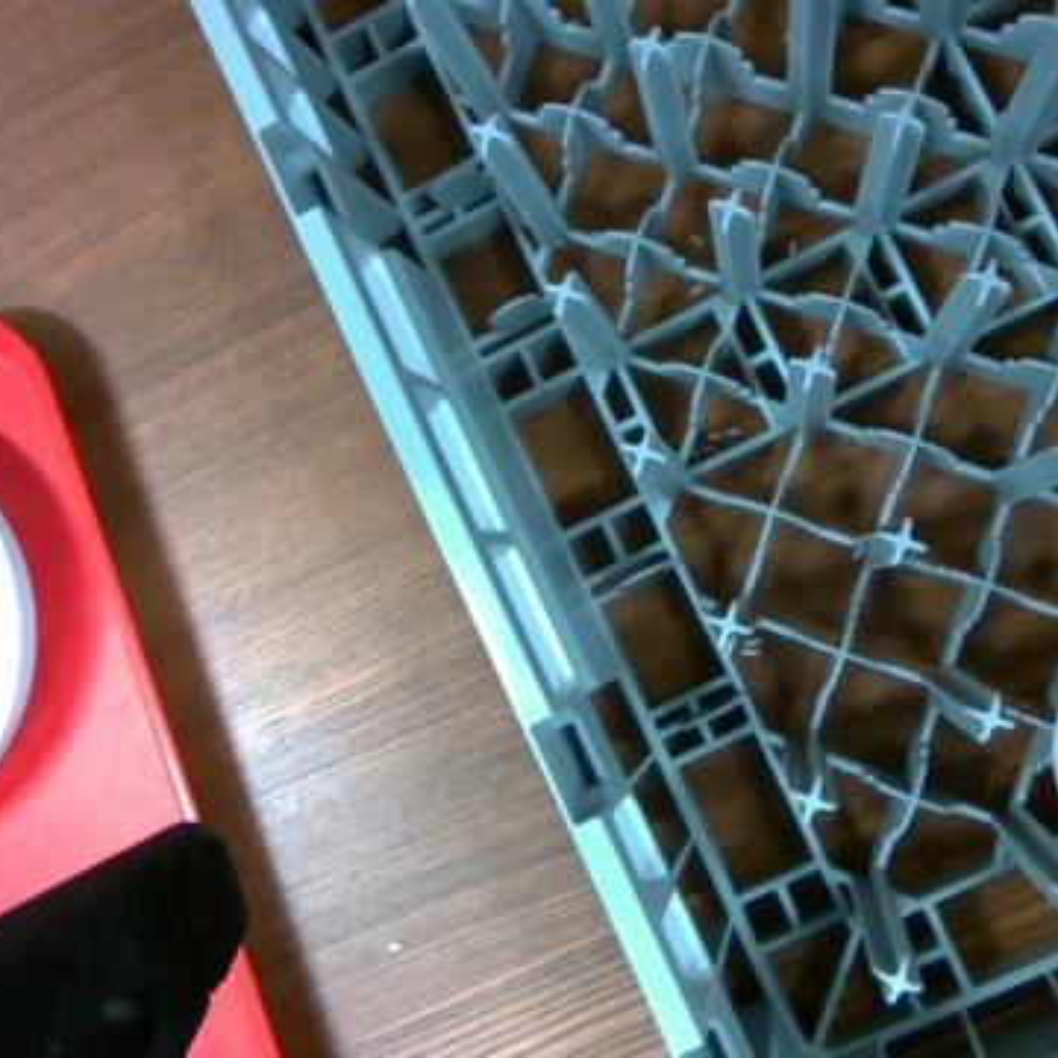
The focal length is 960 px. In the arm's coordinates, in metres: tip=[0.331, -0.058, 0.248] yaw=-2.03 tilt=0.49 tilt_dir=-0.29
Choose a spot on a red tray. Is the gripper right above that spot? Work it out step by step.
Red tray: at (86, 789)
Going straight down, the gripper lands at: (740, 666)
Error right in the image ≈ -0.262 m
Error up in the image ≈ -0.056 m
Image right, in the arm's axes = (cos(yaw), sin(yaw)) = (cos(-2.03), sin(-2.03)) = (-0.443, -0.896)
Image up, in the arm's axes = (-sin(yaw), cos(yaw)) = (0.896, -0.443)
Move = error right × image right + error up × image up = -0.262 × (-0.443, -0.896) + (-0.056) × (0.896, -0.443) = (0.066, 0.260) m
New position = tip + move = (0.331, -0.058) + (0.066, 0.260) = (0.397, 0.202) m
Length of the move = √(0.066² + 0.260²) = 0.268 m
Lined up (within 0.02 m)? 0.268 ≥ 0.02, so no
